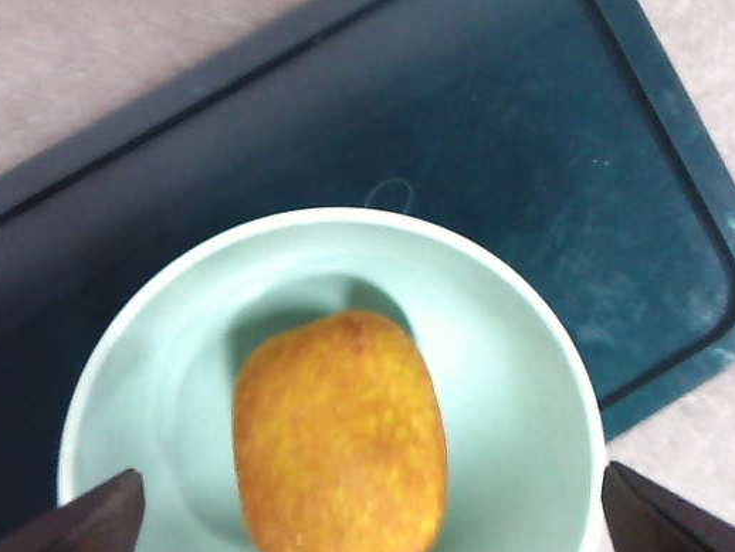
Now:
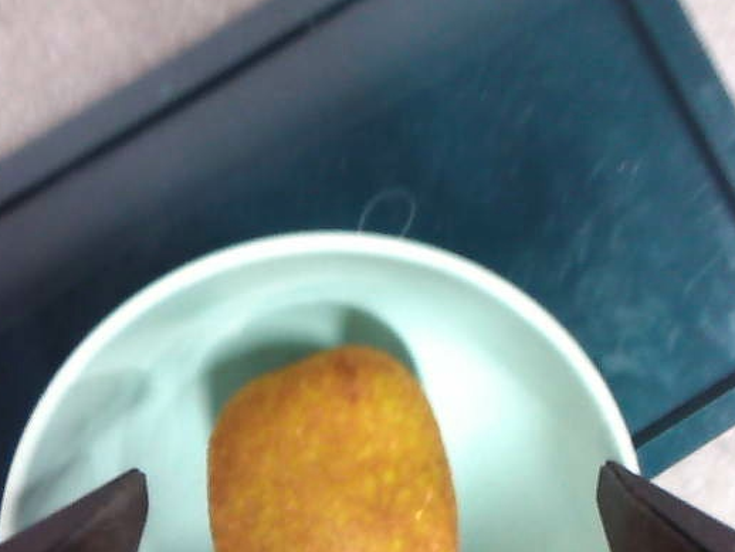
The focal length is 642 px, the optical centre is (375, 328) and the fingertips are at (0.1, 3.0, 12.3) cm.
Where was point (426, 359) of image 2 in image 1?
[420, 324]
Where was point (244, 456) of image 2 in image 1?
[265, 398]
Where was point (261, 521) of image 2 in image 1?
[279, 452]
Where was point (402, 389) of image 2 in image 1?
[400, 345]
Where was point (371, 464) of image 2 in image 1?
[373, 405]
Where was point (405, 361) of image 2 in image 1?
[403, 324]
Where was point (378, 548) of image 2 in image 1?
[378, 476]
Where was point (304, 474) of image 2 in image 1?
[316, 413]
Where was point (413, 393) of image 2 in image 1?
[409, 350]
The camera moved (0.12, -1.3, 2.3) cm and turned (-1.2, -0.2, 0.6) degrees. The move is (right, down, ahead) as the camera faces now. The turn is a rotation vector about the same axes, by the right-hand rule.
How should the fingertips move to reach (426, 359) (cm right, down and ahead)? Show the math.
Match in image 1: (420, 324)
Lens distortion: small
Corrected for the turn = (420, 324) rotated by (1.2, 0.2, -0.6) degrees = (422, 310)
Shift in y = 310 − 359 = -49 px
Pixels from centre = 310 − 328 = -18 px
Depth = (focal length × move down − pixels from centre × move ahead) ÷ shift = (642 × (-1.3) − (-18) × 2.3) ÷ (-49) = (-834.6 − (-41.4)) ÷ (-49) = -793.2 ÷ (-49) = 16.2 cm
Right of the camera = (x − centre x) × depth ÷ focal length = (426 − 375) × 16.2 ÷ 642 = 1.3 cm
Down from the camera = (y − centre y) × depth ÷ focal length = (359 − 328) × 16.2 ÷ 642 = 0.8 cm
Offset = (right, down, depth) − fingertips = (1.3, 0.8, 16.2) − (0.1, 3.0, 12.3) = (1.2, -2.2, 3.9) cm
Would closing now pinch that exact spot? no
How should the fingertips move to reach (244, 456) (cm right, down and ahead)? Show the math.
Match in image 1: (265, 398)
Lens distortion: small
Corrected for the turn = (265, 398) rotated by (1.2, 0.2, -0.6) degrees = (268, 386)
Shift in y = 386 − 456 = -70 px
Pixels from centre = 386 − 328 = 58 px
Depth = (focal length × move down − pixels from centre × move ahead) ÷ shift = (642 × (-1.3) − 58 × 2.3) ÷ (-70) = (-834.6 − 133.4) ÷ (-70) = -968 ÷ (-70) = 13.8 cm
Right of the camera = (x − centre x) × depth ÷ focal length = (244 − 375) × 13.8 ÷ 642 = -2.8 cm
Down from the camera = (y − centre y) × depth ÷ focal length = (456 − 328) × 13.8 ÷ 642 = 2.8 cm
Offset = (right, down, depth) − fingertips = (-2.8, 2.8, 13.8) − (0.1, 3.0, 12.3) = (-2.9, -0.2, 1.5) cm
Would closing now pinch that exact spot? maybe
